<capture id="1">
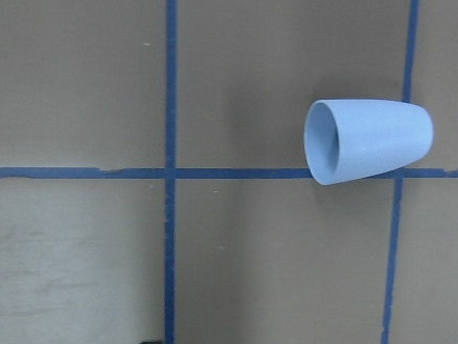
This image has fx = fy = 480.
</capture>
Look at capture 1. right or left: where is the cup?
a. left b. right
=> b. right
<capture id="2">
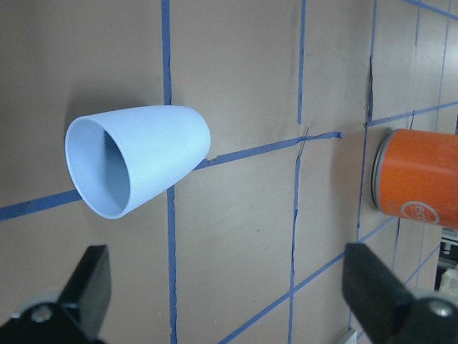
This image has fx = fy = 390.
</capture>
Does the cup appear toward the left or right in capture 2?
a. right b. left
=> b. left
